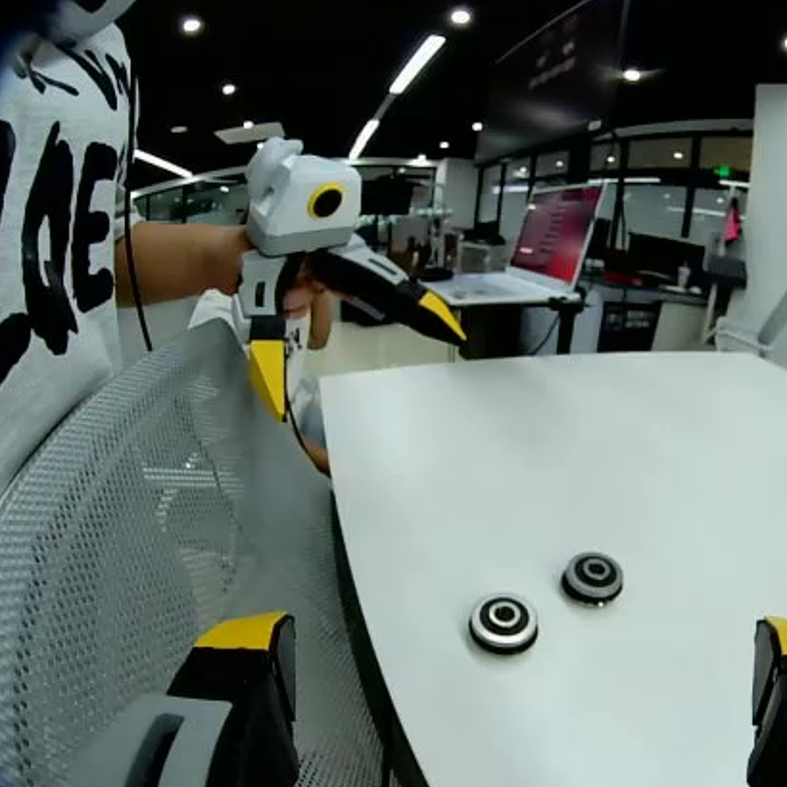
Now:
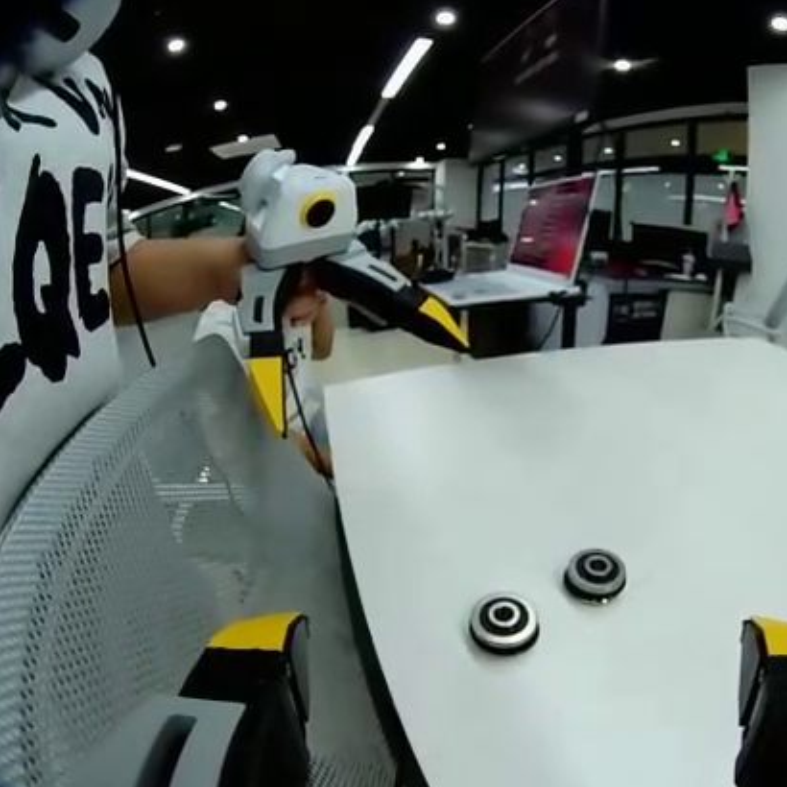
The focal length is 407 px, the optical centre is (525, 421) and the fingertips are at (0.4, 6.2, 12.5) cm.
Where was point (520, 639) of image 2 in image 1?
[520, 640]
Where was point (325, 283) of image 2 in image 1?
[323, 274]
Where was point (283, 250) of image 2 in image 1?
[287, 238]
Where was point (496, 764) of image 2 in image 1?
[496, 762]
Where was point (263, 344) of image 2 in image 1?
[265, 328]
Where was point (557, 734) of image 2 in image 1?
[556, 733]
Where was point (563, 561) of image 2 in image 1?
[561, 563]
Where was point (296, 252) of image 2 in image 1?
[300, 241]
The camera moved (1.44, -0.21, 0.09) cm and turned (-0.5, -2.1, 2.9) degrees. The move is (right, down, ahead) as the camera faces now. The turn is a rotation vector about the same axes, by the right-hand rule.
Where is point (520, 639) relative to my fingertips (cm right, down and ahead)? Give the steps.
In image 1: (520, 640)
Lens distortion: large, but it mostly cancels out here
With the camera's turn undone = (520, 640) rotated by (0.5, 2.1, -2.9) degrees = (546, 635)
Shift in x = 546 - 520 = 26 px
Pixels from centre = 546 - 525 = 21 px
Depth = (focal length · move right - pixels from centre · move ahead) / shift = (407 · 1.44 - 21 · 0.09) / 26 = (586.08 - 1.89) / 26 = 584.19 / 26 = 22.5 cm
Right of the camera ≈ -0.3 cm
Down from the camera ≈ 13.4 cm
Offset = (right, down, depth) - fingertips = (-0.3, 13.4, 22.5) - (0.4, 6.2, 12.5) = (-0.7, 7.2, 10.0) cm
Would the fingertips close on that exact spot? no
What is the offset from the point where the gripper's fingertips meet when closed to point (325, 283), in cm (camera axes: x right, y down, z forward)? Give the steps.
In image 1: (323, 274)
Lens distortion: too large to triangulate
Depth ≈ 26.2 cm
Right of the camera ≈ -14.8 cm
Down from the camera ≈ -10.2 cm
Offset = (right, down, depth) - fingertips = (-14.8, -10.2, 26.2) - (0.4, 6.2, 12.5) = (-15.2, -16.4, 13.7) cm
Would the fingertips close on that exact spot? no
